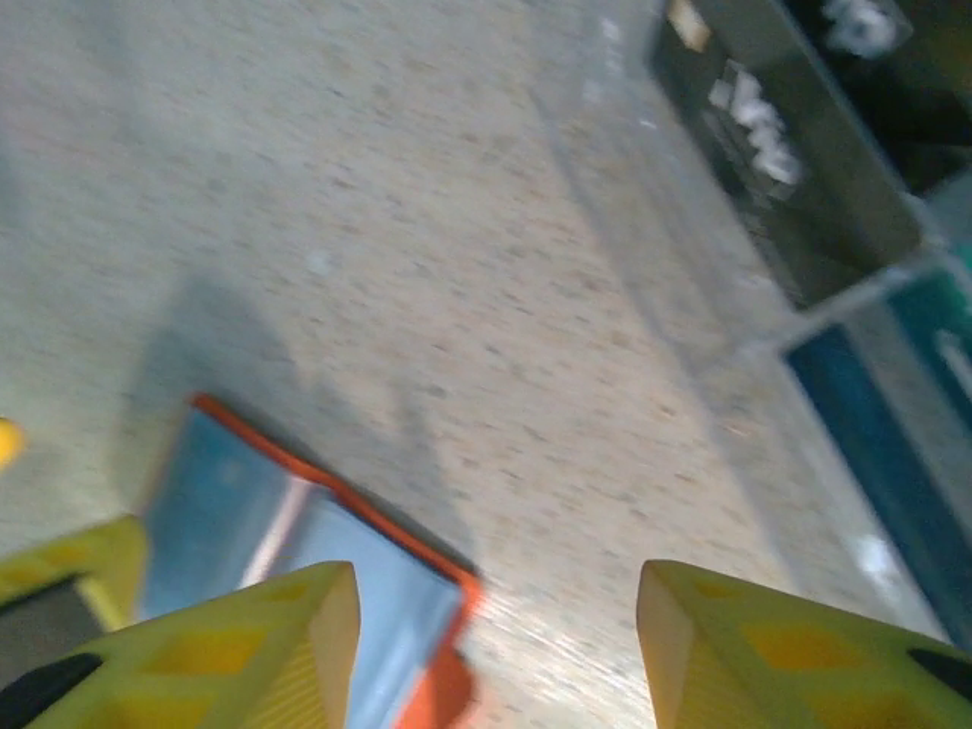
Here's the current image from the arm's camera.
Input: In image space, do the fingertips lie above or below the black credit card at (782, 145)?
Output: The fingertips appear below the black credit card at (782, 145) in the frame.
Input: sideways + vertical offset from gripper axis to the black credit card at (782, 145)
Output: Move the gripper 0.064m to the right and 0.059m up.
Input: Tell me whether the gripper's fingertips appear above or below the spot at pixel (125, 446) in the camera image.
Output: In the camera image, the gripper's fingertips are below the spot at pixel (125, 446).
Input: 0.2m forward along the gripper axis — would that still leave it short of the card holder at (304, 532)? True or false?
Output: False.
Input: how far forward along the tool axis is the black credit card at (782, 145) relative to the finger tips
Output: That'd be 0.072m.
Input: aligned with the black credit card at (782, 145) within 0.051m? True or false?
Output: False.
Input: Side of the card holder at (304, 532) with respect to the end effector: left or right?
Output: Left.
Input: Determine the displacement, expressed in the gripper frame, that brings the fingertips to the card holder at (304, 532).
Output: The fingertips will meet the card holder at (304, 532) after a gripper-frame move of 0.071m to the left, 0.081m down and 0.105m forward.
